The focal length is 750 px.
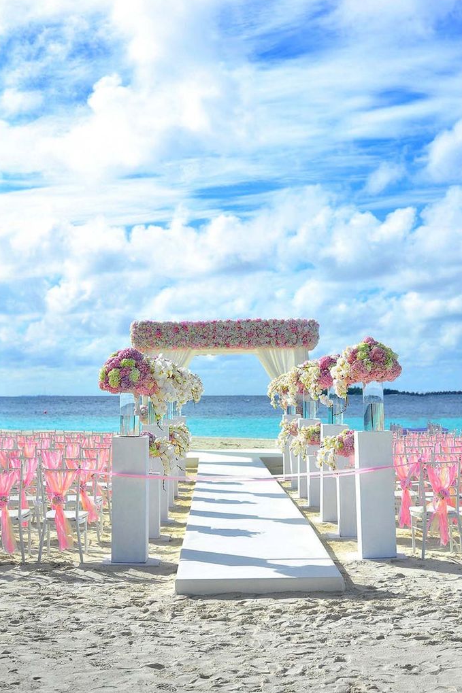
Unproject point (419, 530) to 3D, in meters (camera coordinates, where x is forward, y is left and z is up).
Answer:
(7.90, -1.98, -1.93)

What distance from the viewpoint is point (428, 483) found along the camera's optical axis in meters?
9.63

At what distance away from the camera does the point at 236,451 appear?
1745 centimetres

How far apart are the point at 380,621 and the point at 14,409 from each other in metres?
65.9

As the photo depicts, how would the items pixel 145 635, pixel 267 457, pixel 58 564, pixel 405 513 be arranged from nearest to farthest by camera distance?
pixel 145 635 < pixel 58 564 < pixel 405 513 < pixel 267 457

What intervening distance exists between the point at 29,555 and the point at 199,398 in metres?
6.72

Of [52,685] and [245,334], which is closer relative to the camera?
[52,685]

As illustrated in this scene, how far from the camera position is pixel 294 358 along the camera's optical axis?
18.5 m

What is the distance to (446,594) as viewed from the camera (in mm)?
5299

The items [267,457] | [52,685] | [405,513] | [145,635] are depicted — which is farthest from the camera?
[267,457]

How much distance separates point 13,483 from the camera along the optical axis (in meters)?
6.81

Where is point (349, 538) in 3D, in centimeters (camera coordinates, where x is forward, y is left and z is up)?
(783, -123, -200)

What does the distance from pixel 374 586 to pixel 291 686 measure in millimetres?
2224

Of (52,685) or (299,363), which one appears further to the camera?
(299,363)

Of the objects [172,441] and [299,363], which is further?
[299,363]

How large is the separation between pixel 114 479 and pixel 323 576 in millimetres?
2080

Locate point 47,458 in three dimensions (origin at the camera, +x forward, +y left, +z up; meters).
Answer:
(7.34, 1.78, -1.09)

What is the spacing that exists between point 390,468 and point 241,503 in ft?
9.98

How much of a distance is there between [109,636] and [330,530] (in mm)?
4389

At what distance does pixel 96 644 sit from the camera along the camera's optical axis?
4.20 m

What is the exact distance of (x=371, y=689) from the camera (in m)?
3.47

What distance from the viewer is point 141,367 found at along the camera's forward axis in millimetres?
7239

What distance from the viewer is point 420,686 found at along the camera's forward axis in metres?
3.50
